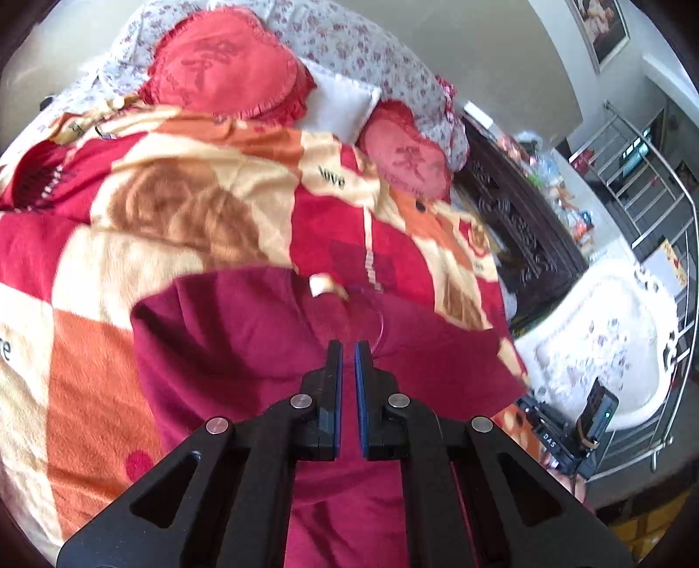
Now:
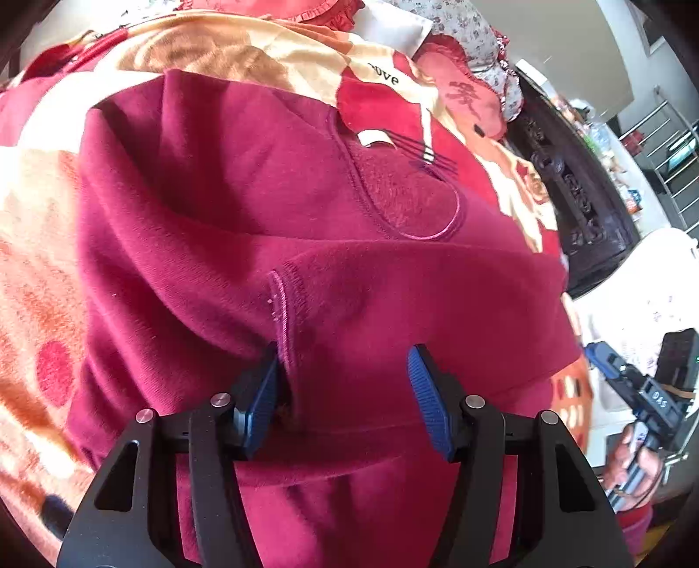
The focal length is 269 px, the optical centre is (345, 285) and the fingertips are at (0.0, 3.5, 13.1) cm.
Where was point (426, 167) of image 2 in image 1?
[361, 295]
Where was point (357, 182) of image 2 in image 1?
[310, 335]
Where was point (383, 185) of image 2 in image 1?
[327, 332]
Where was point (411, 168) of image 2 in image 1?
[348, 311]
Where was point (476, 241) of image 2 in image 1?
[400, 344]
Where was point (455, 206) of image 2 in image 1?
[379, 328]
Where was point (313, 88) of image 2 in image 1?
[272, 222]
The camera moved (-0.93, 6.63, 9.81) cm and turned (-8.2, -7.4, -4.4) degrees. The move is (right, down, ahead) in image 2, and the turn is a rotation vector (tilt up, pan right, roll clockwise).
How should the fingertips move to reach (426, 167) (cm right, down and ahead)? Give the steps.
Match in image 1: (361, 295)
Lens distortion: too large to triangulate
Depth ≈ 20.3 cm
Right of the camera ≈ 6.8 cm
Down from the camera ≈ -9.8 cm
From the fingertips = (right, down, depth) − fingertips = (6.8, -9.8, 20.3) − (0.0, 3.5, 13.1) = (6.8, -13.3, 7.2) cm
Between the fingers? no
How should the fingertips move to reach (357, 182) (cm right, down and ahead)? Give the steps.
Match in image 1: (310, 335)
Lens distortion: small
Corrected for the turn = (310, 335) rotated by (8.2, 7.4, 4.4) degrees = (343, 294)
Disparity in y = 294 − 182 = 112 px
Pixels from centre = 294 − 285 = 9 px
Depth = (focal length × move down − pixels from centre × move ahead) ÷ disparity = (269 × 6.63 − 9 × 9.81) ÷ 112 = (1783.47 − 88.29) ÷ 112 = 1695.18 ÷ 112 = 15.1 cm
Right of the camera ≈ 0.7 cm
Down from the camera ≈ -6.1 cm
From the fingertips = (right, down, depth) − fingertips = (0.7, -6.1, 15.1) − (0.0, 3.5, 13.1) = (0.7, -9.6, 2.0) cm
Between the fingers? no
